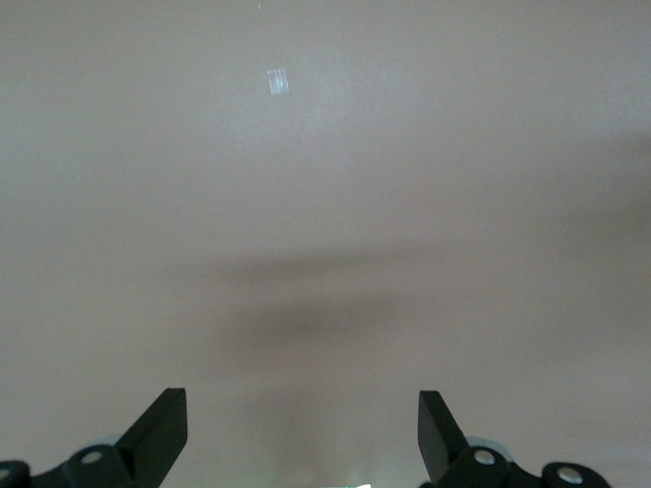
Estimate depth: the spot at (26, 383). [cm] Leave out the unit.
58.8
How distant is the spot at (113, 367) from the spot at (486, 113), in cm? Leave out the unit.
64.5
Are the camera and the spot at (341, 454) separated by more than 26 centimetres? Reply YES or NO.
YES
